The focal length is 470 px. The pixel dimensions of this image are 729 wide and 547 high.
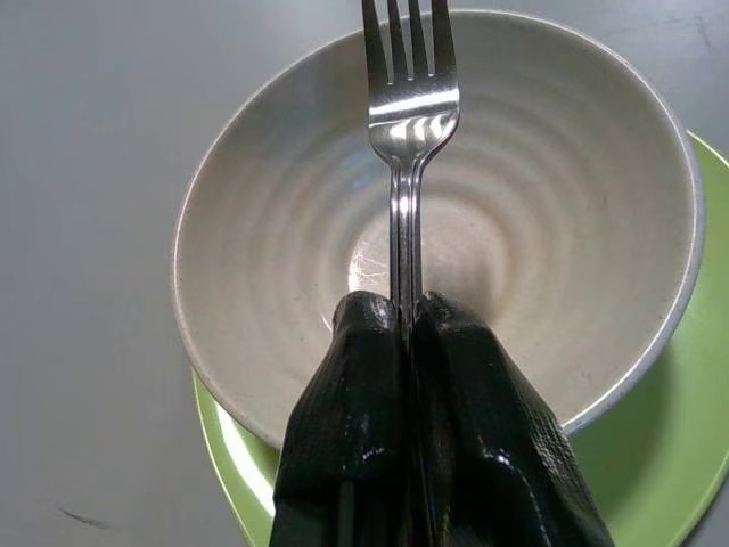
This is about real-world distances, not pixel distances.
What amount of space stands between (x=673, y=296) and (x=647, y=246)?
0.021 metres

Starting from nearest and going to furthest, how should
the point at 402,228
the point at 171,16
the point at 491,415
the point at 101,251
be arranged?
the point at 491,415, the point at 402,228, the point at 101,251, the point at 171,16

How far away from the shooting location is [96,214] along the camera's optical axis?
25.2 cm

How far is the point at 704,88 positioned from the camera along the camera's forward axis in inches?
7.14

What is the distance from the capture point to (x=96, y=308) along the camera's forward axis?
0.224 meters

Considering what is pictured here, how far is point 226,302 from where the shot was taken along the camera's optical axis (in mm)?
159

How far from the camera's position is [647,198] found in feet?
0.419

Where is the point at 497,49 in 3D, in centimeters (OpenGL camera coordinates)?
(4.1, 7.2, -14.9)

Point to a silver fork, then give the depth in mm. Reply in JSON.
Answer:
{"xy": [411, 101], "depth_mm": 133}

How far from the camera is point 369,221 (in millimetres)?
189

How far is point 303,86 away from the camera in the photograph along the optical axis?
0.558 feet

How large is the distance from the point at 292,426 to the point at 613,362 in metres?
0.085

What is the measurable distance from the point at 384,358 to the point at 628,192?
10.4cm

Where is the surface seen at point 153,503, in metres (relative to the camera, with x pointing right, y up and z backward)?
(-0.085, -0.090, -0.180)

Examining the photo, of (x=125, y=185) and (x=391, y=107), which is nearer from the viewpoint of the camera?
(x=391, y=107)

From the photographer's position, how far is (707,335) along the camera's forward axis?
14.7cm

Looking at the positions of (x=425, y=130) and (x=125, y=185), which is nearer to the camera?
(x=425, y=130)

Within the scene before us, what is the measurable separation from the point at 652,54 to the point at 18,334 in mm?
324
